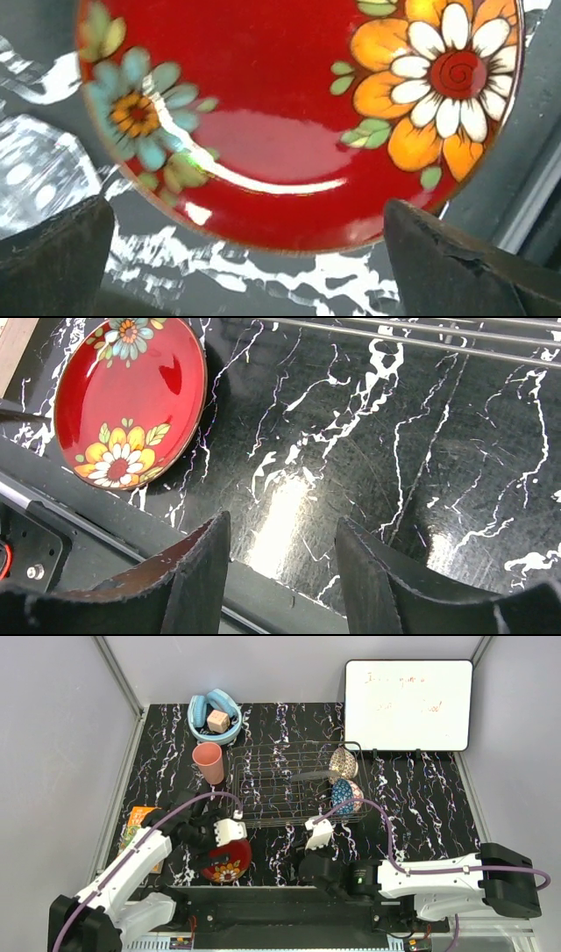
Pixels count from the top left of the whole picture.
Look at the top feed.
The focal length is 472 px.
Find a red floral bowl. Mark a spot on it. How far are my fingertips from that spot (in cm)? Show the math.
Where the fingertips would meet: at (248, 209), depth ≈ 14.9 cm
Red floral bowl: at (290, 34), depth ≈ 17.5 cm
Ahead = object depth − fingertip depth = 17.5 − 14.9 = 2.6 cm
Right of the fingertips ≈ 1.5 cm
Down from the fingertips ≈ -6.1 cm
Distance = √(ahead² + right² + down²) = √(2.6² + 1.5² + (-6.1)²) = 6.8 cm
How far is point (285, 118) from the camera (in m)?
0.19
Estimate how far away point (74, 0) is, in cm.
18.6
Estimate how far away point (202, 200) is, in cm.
20.4
